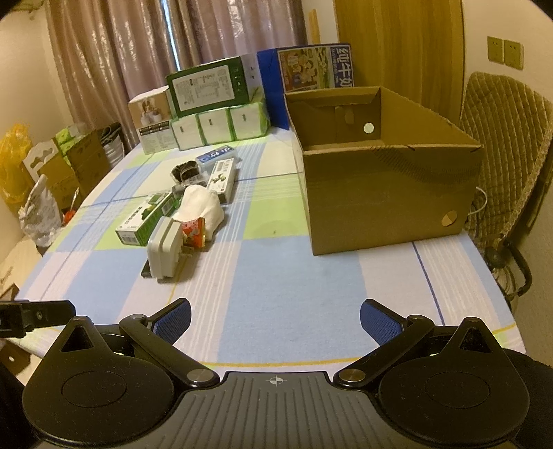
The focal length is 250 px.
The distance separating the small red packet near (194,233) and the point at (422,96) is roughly 92.2 centimeters.
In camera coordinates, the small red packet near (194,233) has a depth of 33.7 centimeters.
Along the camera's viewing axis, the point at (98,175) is 125.3 centimeters out.
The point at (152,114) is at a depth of 62.8 centimeters.
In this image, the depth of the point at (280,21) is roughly 115.4 centimeters.
